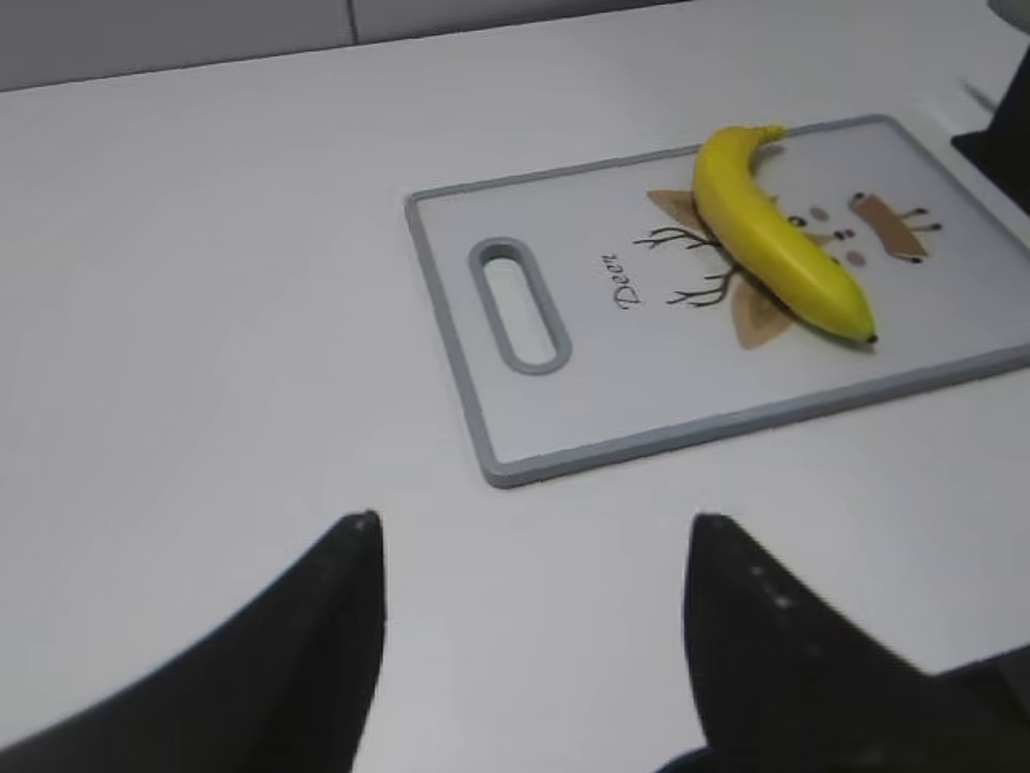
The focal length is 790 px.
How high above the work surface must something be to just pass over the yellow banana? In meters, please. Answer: 0.039 metres.
